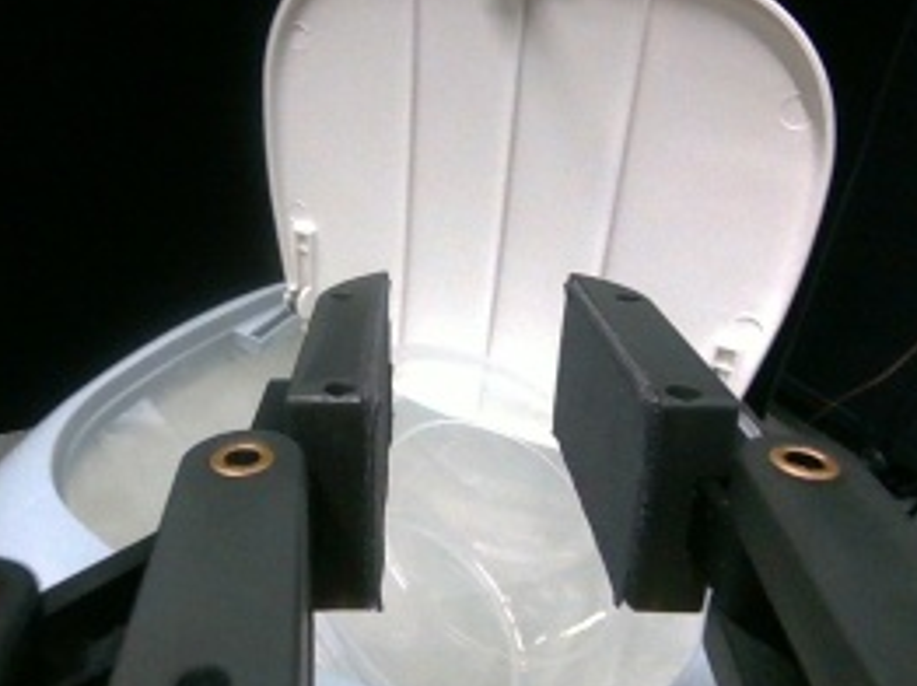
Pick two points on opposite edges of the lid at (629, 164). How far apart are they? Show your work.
True span ≈ 16.9 cm
Edges: (271, 164), (831, 164)
Span in the image = 831 - 271 = 560 px
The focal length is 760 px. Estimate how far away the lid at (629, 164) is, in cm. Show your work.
Depth = focal length · true span / span in the image = 760 · 16.9 / 560 = 22.9 cm
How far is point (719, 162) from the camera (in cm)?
19.4
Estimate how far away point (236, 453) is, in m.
0.073
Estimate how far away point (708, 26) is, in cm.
18.2
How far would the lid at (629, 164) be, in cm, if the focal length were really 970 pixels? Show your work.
Depth = focal length · true span / span in the image = 970 · 16.9 / 560 = 29.3 cm
